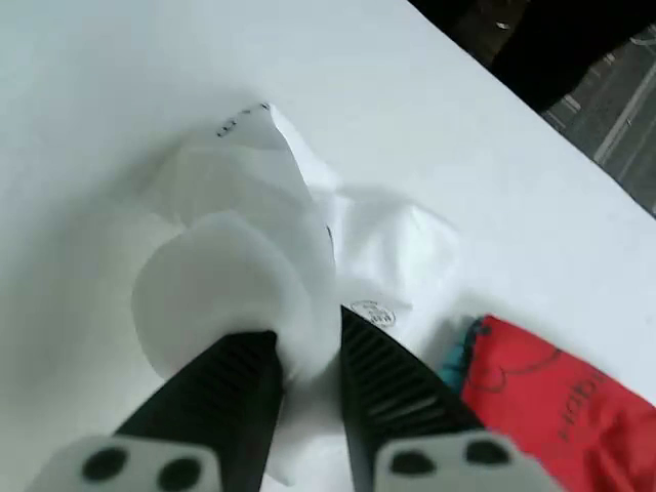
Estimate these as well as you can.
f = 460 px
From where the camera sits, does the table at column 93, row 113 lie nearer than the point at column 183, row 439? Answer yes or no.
No
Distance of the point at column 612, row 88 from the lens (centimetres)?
136
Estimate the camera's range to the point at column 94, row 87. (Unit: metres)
0.32
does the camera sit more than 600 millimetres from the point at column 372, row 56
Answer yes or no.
No
